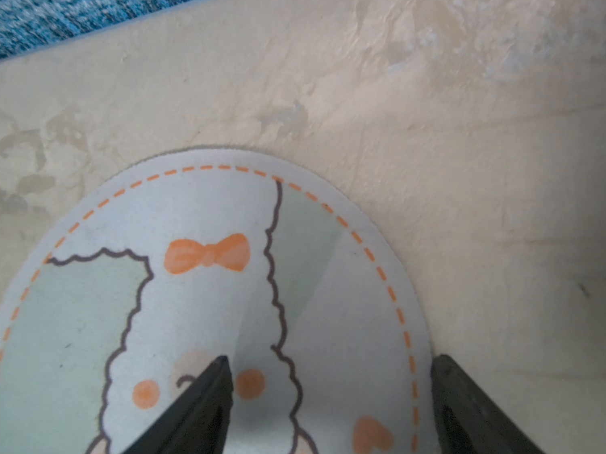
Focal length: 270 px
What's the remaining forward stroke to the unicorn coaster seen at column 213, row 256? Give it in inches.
1.1 inches

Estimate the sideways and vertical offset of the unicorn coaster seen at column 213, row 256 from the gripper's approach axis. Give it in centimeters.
4.8 centimeters left, 2.8 centimeters up

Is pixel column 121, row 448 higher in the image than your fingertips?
no

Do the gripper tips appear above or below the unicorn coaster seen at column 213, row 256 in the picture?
below

